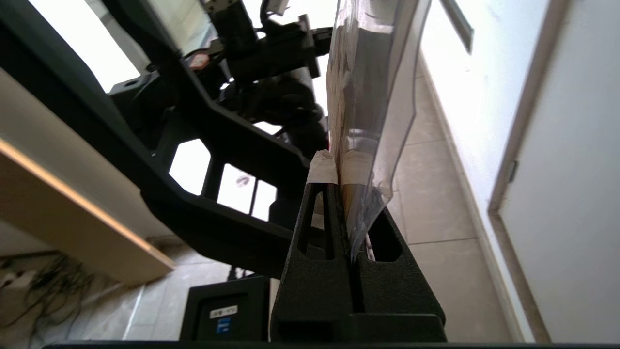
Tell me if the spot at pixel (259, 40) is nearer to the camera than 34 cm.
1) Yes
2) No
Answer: 2)
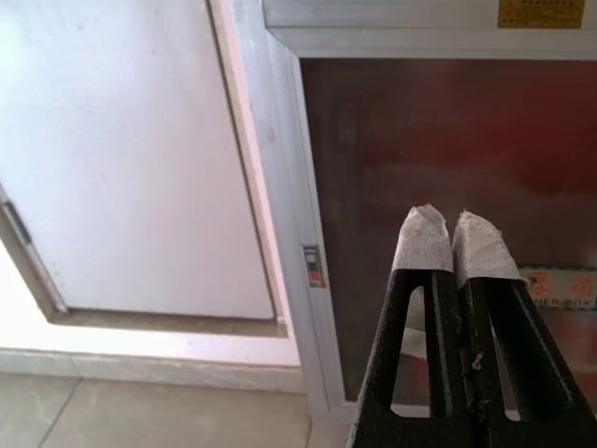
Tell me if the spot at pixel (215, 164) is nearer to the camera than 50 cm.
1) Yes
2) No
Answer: 2)
